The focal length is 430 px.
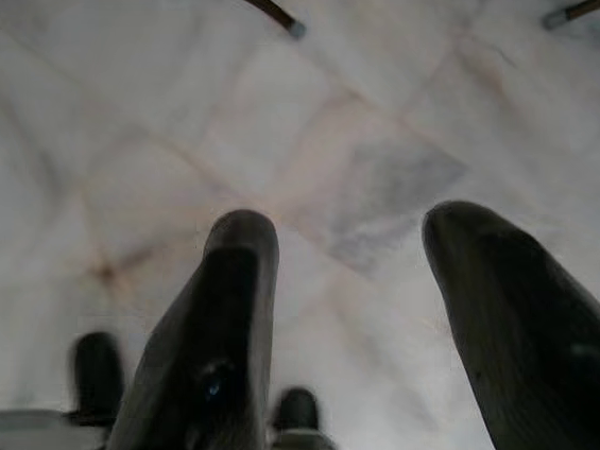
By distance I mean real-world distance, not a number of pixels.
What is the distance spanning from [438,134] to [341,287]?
299 millimetres

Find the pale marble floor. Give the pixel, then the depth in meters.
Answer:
(330, 136), 0.699 meters

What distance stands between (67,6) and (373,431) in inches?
38.48

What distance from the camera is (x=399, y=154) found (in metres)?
0.696

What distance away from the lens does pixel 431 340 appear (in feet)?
2.116

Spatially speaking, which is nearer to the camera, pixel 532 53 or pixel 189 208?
pixel 189 208

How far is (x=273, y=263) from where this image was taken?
0.296 ft

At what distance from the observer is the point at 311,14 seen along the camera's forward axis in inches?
29.64

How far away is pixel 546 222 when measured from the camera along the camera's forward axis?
70.1 cm

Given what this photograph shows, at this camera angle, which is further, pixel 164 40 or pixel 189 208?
pixel 164 40

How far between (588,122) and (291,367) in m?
0.703

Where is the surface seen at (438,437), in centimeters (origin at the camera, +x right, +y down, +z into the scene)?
(20.2, 31.1, 62.2)

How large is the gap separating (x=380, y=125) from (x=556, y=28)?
44.9 centimetres

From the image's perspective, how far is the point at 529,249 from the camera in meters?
0.074

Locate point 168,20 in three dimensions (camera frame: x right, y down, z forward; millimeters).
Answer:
(-253, -393, 822)

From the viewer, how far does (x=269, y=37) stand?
743 mm

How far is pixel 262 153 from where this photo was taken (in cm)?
69.5

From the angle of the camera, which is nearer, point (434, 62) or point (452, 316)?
point (452, 316)
